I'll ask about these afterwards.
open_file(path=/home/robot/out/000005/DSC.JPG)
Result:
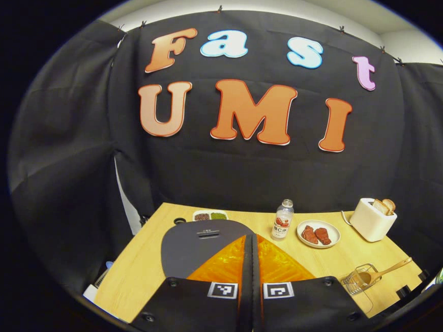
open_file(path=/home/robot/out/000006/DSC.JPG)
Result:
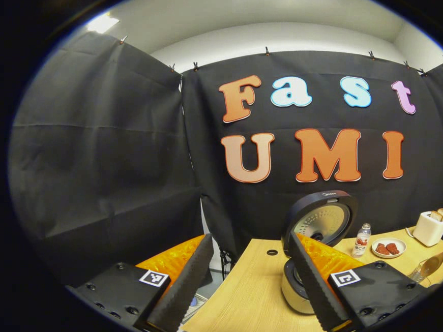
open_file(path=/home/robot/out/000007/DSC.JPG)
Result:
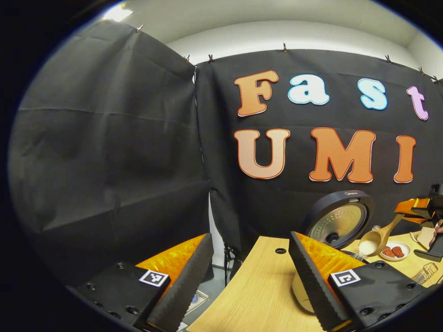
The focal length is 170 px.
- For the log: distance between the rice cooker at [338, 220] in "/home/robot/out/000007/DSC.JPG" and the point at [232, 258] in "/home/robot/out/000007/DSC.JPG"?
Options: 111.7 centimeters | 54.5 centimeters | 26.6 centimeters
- 111.7 centimeters
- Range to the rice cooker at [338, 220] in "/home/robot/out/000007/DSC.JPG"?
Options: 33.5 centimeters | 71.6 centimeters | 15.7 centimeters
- 33.5 centimeters
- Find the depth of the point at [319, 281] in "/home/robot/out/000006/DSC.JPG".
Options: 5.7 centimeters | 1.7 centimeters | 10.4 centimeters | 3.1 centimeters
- 5.7 centimeters
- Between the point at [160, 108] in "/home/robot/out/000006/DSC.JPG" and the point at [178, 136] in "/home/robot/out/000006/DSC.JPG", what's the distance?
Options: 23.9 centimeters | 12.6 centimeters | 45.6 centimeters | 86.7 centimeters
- 23.9 centimeters
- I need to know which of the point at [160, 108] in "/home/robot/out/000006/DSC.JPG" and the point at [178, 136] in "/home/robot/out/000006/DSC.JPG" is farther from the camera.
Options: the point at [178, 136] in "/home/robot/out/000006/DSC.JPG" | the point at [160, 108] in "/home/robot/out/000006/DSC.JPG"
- the point at [178, 136] in "/home/robot/out/000006/DSC.JPG"
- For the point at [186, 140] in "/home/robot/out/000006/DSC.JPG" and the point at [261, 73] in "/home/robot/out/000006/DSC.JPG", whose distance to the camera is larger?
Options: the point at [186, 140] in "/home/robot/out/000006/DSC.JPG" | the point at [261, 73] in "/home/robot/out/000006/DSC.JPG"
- the point at [186, 140] in "/home/robot/out/000006/DSC.JPG"
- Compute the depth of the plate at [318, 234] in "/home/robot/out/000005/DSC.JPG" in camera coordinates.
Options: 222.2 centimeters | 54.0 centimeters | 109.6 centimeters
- 54.0 centimeters
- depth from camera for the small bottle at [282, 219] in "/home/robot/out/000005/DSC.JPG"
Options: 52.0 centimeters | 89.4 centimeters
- 52.0 centimeters
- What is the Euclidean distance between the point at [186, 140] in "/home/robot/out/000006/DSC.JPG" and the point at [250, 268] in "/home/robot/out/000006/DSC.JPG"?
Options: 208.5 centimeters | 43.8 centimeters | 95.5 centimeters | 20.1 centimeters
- 95.5 centimeters
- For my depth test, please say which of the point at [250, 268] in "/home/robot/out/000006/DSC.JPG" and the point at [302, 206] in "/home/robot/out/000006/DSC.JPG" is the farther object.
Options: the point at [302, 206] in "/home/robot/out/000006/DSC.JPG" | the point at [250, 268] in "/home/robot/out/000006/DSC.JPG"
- the point at [250, 268] in "/home/robot/out/000006/DSC.JPG"
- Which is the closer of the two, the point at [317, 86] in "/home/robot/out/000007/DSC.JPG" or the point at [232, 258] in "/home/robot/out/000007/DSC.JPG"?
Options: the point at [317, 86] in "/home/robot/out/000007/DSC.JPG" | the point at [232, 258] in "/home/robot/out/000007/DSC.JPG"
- the point at [317, 86] in "/home/robot/out/000007/DSC.JPG"
